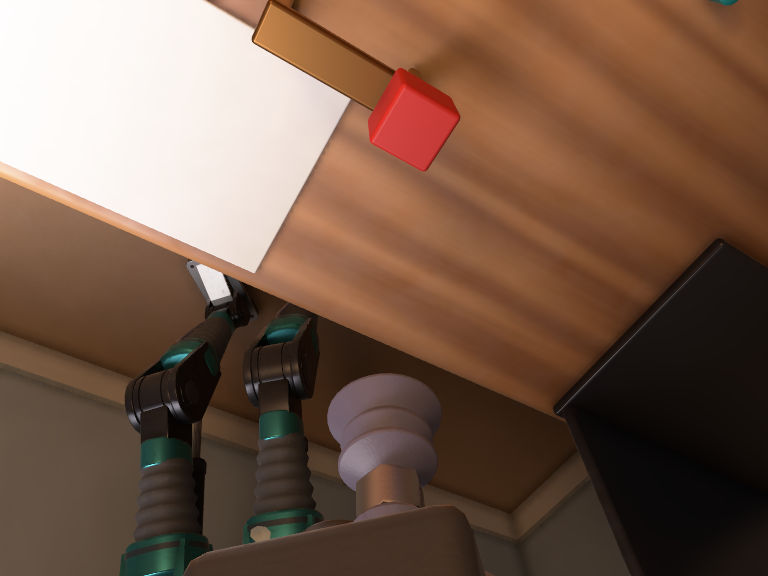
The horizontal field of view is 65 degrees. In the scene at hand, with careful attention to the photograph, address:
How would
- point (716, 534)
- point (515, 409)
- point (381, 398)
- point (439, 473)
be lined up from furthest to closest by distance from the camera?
point (439, 473) → point (515, 409) → point (716, 534) → point (381, 398)

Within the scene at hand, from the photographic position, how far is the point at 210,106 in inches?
17.33

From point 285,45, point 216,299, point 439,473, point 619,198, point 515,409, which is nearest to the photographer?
point 285,45

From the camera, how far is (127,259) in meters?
1.345

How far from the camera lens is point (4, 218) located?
1.277 meters

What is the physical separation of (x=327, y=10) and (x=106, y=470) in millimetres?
1220

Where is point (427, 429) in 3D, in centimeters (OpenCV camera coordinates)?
(0.9, 2.9, 12.4)

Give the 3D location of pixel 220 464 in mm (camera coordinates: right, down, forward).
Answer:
(-401, 433, 1493)

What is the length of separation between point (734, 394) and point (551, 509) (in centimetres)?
127.0

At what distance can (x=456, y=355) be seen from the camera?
58.5 cm

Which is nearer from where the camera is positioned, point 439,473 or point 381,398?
point 381,398

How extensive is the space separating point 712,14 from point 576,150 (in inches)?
4.98

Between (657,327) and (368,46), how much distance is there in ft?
1.184

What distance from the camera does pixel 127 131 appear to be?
1.467 feet

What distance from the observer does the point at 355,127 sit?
45.8 cm

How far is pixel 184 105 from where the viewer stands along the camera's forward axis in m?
0.439

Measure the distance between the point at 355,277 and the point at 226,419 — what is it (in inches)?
46.48

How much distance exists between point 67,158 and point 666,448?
0.636m

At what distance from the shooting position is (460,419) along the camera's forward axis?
166.9 cm

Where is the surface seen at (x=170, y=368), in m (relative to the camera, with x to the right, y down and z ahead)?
(-0.381, 0.144, 1.085)

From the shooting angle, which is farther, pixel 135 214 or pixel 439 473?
pixel 439 473

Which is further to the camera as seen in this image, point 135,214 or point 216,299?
point 216,299

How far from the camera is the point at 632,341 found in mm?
570
